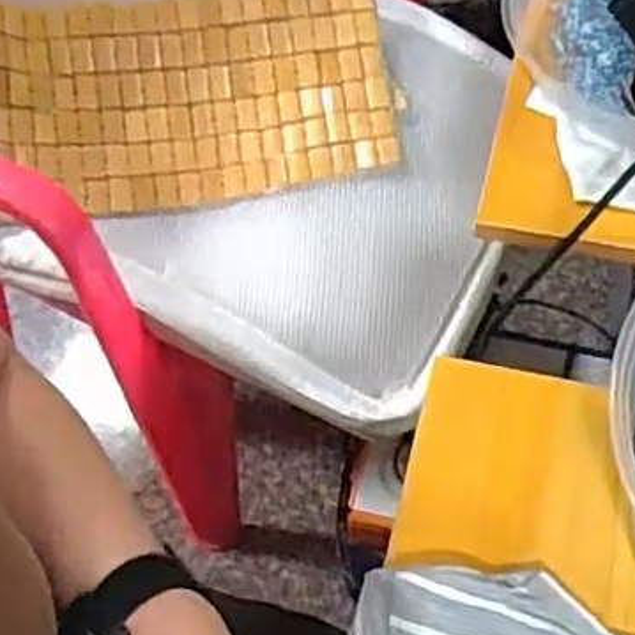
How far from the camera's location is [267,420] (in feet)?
3.649

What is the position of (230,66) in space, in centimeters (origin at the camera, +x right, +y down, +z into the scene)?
(-7.4, -21.4, 86.6)

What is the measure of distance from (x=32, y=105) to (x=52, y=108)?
0.051ft

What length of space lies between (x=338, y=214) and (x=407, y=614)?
0.445 m

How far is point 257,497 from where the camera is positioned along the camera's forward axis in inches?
41.75

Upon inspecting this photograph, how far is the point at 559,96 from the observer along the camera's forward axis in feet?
2.125

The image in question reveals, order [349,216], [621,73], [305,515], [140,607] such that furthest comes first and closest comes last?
[305,515], [349,216], [621,73], [140,607]

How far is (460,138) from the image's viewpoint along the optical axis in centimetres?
85.6

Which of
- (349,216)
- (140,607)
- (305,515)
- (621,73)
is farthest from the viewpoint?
(305,515)

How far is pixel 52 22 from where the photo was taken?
84.6 centimetres

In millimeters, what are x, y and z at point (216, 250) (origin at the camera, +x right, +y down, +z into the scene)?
(-82, -54, 822)

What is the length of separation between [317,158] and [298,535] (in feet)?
1.315

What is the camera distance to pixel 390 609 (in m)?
0.431

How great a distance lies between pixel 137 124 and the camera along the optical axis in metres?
0.854

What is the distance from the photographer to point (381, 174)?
82.6 cm

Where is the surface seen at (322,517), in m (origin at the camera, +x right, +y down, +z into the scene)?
(0.005, 0.205, 1.041)

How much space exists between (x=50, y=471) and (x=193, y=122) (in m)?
0.496

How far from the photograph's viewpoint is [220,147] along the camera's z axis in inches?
33.66

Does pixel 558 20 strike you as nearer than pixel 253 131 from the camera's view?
Yes

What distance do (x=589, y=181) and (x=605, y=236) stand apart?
0.038 metres

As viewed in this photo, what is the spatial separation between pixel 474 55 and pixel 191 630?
25.73 inches

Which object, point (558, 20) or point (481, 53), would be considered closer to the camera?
point (558, 20)

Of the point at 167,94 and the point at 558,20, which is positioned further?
the point at 167,94
